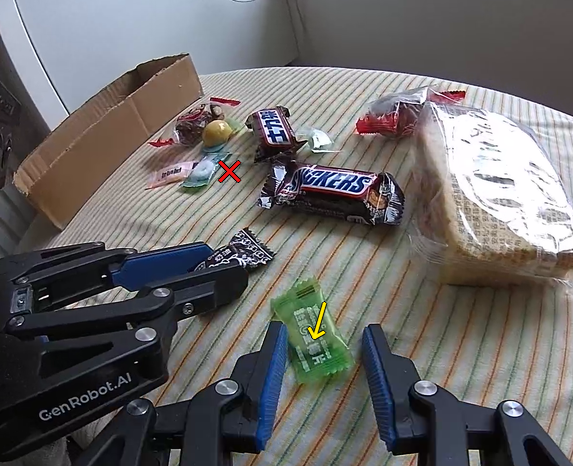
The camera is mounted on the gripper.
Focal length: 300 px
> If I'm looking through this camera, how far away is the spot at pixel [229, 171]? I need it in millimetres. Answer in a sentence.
The depth is 215 millimeters.
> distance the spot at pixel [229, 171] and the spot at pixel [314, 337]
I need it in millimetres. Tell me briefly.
About 143 millimeters, straight-line.
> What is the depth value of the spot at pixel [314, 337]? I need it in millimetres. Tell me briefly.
117 millimeters from the camera.
